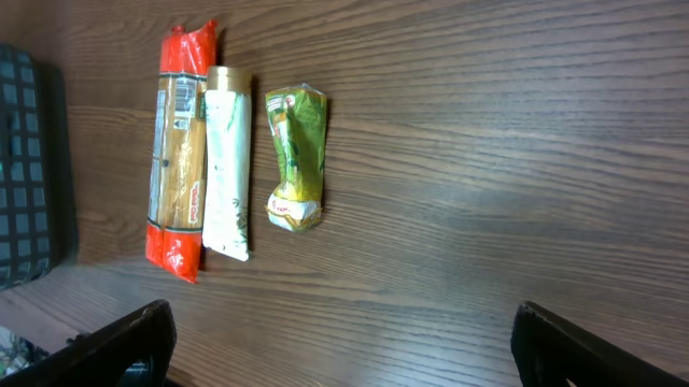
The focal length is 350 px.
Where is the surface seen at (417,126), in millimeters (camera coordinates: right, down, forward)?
(71, -62, 329)

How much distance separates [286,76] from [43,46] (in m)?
0.492

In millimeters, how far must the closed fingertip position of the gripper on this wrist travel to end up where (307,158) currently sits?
257

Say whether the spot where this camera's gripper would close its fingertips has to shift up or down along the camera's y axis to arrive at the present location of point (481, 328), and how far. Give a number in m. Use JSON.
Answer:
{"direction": "down", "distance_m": 0.087}

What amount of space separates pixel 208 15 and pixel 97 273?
42.2 cm

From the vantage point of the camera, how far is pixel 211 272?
44.0cm

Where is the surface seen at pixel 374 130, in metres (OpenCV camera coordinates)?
(0.032, -0.061, 0.346)

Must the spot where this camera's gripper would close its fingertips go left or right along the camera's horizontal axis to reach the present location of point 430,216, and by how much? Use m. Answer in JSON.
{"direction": "right", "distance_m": 0.083}

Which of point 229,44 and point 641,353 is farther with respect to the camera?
point 229,44

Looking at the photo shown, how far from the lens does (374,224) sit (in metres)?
0.349

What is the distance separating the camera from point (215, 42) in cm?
40.5

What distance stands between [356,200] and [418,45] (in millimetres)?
159

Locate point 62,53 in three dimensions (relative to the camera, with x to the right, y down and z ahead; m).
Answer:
(-0.449, -0.224, 0.557)

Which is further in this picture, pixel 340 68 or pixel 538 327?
pixel 340 68

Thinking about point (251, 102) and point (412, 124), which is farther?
point (251, 102)

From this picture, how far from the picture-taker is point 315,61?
14.58 inches

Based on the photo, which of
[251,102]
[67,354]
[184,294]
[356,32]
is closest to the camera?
[67,354]

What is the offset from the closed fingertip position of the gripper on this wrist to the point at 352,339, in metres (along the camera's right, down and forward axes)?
(0.012, 0.119, 0.267)

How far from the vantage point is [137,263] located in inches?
19.63

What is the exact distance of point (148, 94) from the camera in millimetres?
478

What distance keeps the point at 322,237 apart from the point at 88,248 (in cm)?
41.8

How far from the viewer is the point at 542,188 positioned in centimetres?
28.8

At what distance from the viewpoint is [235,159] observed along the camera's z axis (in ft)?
1.244

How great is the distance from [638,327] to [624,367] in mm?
280

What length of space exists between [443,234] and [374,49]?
0.191 metres

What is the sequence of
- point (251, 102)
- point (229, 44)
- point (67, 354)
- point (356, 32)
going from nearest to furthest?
point (67, 354) → point (356, 32) → point (251, 102) → point (229, 44)

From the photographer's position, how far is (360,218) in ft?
1.166
